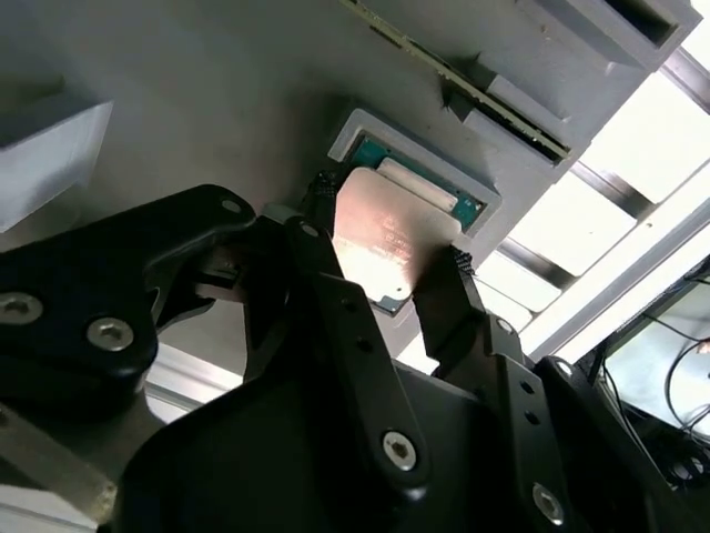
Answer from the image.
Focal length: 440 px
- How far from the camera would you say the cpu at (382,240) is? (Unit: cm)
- ~14.6cm
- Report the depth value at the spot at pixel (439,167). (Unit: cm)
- ~13.9cm
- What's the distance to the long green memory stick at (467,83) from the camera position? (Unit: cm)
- ~11.7cm
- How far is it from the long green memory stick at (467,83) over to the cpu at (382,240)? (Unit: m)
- ~0.054m
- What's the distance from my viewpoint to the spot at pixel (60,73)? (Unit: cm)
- ~13.6cm
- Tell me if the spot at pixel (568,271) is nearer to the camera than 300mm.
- yep
